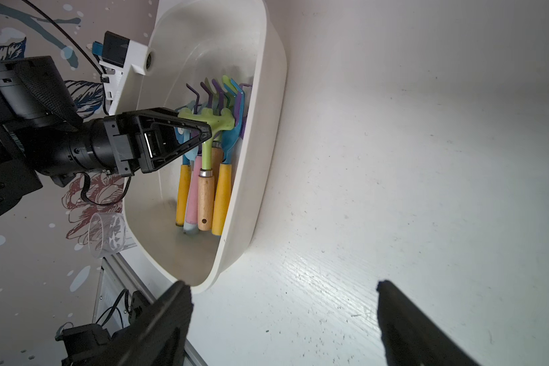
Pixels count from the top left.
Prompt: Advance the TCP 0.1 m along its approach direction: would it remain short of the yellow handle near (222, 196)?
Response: yes

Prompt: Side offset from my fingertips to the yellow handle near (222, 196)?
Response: 0.083 m left

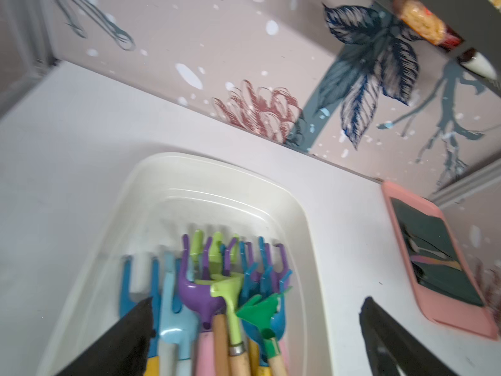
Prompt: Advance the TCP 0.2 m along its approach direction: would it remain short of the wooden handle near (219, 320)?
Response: no

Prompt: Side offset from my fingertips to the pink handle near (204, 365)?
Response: 0.058 m left

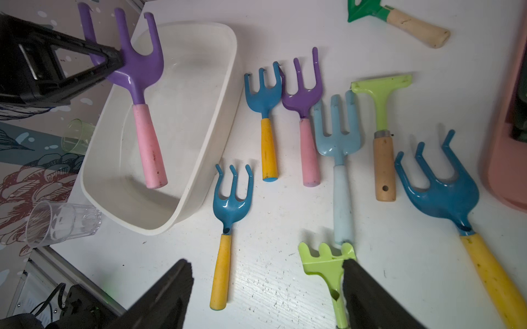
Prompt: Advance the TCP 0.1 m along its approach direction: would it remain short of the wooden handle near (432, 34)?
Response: yes

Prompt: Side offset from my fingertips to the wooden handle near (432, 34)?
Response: 0.245 m right

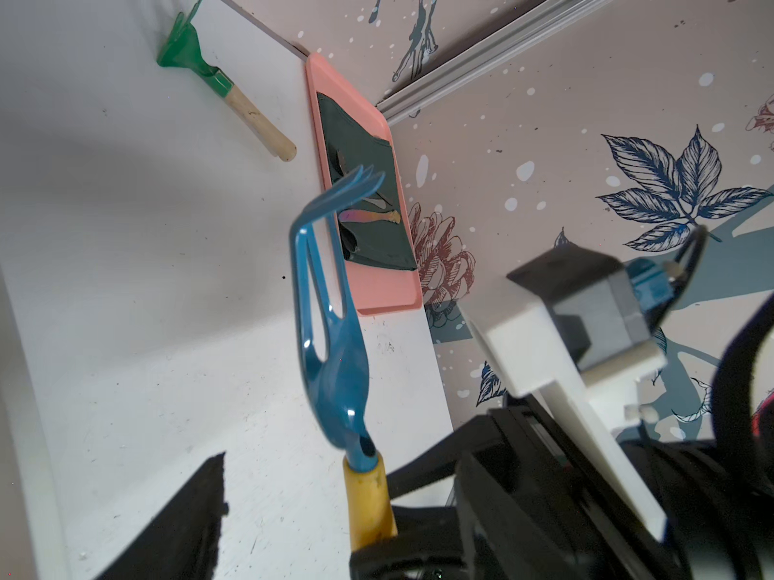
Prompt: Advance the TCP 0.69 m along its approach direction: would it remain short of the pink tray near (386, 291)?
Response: no

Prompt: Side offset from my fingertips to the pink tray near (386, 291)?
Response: 0.076 m right

